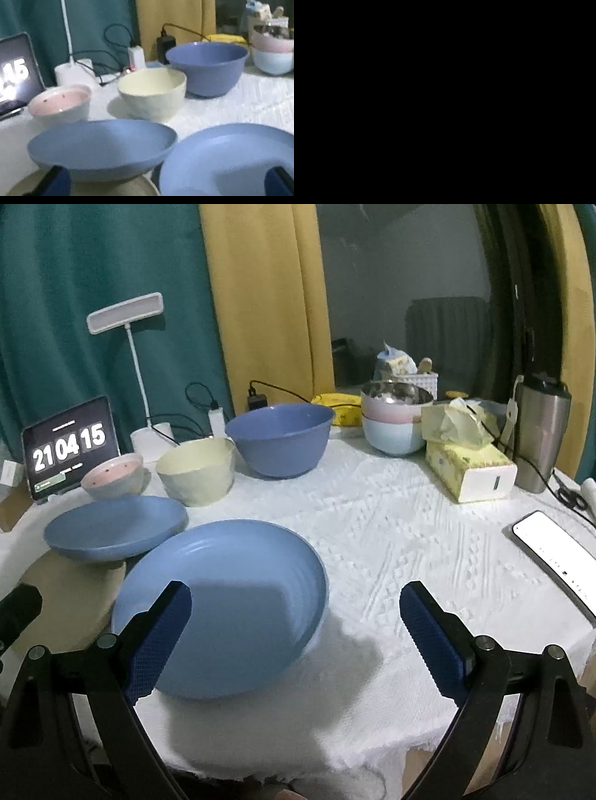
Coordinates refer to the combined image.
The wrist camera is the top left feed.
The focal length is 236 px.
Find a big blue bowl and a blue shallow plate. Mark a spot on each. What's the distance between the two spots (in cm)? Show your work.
Big blue bowl: pixel (208, 69), depth ≈ 39.0 cm
Blue shallow plate: pixel (102, 147), depth ≈ 33.3 cm
Offset across the image ≈ 20.4 cm
Depth offset = 39.0 - 33.3 = 5.7 cm
Total distance = sqrt(offset across the image^2 + depth offset^2) = sqrt(20.4^2 + 5.7^2) = 21.2 cm
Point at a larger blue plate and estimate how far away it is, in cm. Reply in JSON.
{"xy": [243, 185], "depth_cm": 24.7}
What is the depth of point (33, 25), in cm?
50.0
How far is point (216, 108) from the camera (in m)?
0.420
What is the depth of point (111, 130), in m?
0.364
